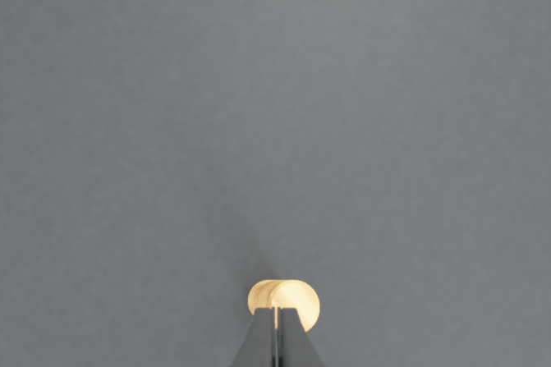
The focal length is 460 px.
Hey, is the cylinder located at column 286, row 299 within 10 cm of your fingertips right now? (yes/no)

yes

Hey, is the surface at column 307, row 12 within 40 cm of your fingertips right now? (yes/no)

yes

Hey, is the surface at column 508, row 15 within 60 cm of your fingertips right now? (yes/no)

yes

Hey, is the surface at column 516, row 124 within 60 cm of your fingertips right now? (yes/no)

yes

